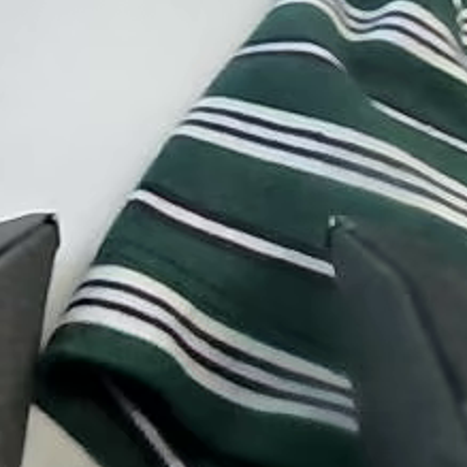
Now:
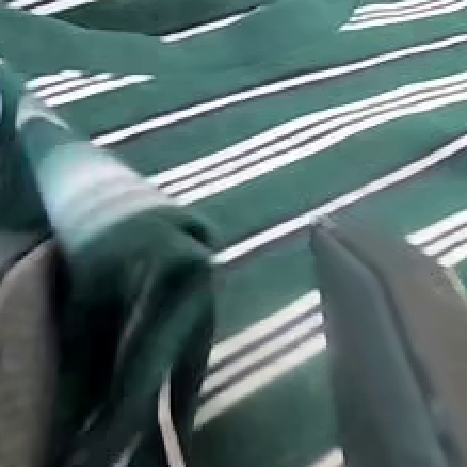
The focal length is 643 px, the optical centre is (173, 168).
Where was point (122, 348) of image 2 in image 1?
moved
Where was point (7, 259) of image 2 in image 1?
on the gripper
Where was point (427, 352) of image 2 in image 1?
on the gripper
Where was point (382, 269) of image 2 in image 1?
on the gripper
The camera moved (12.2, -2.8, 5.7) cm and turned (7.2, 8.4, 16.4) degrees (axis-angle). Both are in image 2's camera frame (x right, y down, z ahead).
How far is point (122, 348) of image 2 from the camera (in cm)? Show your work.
Same point in image 1: it moved, so can't triangulate
Depth ~ 8.0 cm
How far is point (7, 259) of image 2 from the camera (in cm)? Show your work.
Same point in image 1: it moves with the camera, so can't triangulate
Depth ~ 7.1 cm
